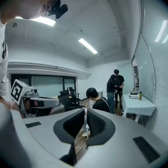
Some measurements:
[request] How far is the black shirt at pixel (98, 100) from me, looking through this camera?
[reply] The scene depth at the black shirt at pixel (98, 100) is 0.78 m.
[request] If I'm looking through this camera, how far away is the spot at (65, 102)?
[reply] The distance from the camera to the spot at (65, 102) is 1.54 m.
[request] is the spot at (130, 89) more distant from the lens than the spot at (92, 72)
[reply] no
[request] Relative to the camera, is the spot at (116, 72) nearer than the spot at (50, 49)?
[reply] yes
[request] Quick one: depth of the spot at (49, 46)?
[reply] In camera coordinates, the spot at (49, 46) has a depth of 1.90 m.
